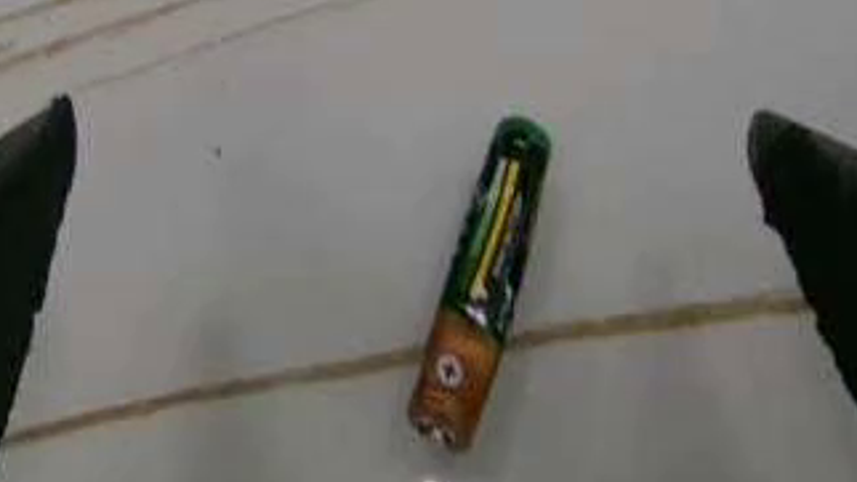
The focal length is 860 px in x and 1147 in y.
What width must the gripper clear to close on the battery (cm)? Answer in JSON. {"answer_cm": 1}
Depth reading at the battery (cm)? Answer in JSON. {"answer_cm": 14}
